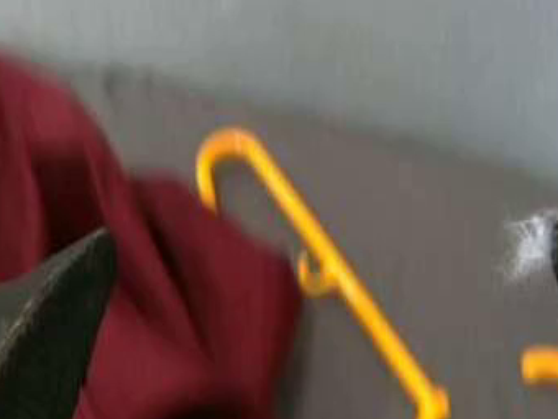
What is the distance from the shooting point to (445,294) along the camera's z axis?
399mm

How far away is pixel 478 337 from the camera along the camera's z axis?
0.397 metres

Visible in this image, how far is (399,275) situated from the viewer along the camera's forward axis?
40.5 centimetres

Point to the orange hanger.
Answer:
[368, 319]

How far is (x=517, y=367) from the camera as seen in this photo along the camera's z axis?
15.42 inches
